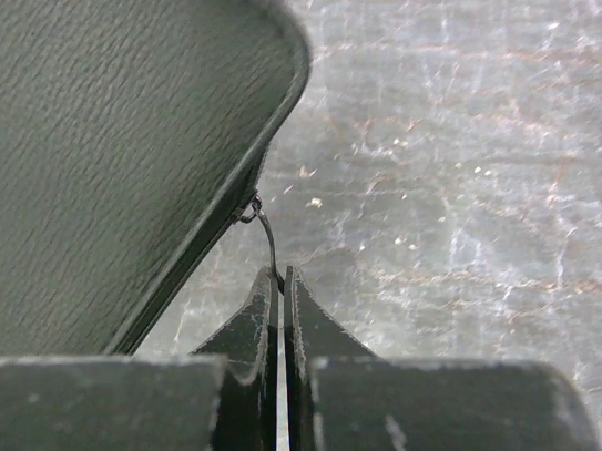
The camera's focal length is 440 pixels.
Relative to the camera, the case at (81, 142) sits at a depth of 122 mm.
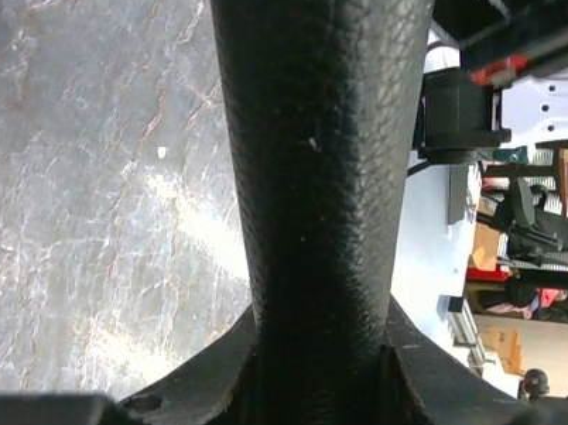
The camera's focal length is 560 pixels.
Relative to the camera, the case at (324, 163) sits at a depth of 65 mm.
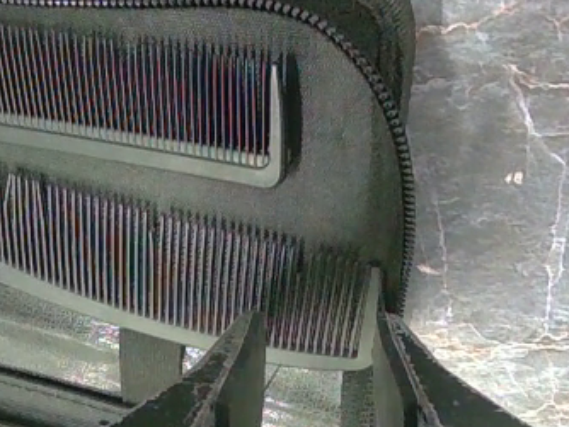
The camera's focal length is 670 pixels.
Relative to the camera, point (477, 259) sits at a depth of 143 mm.
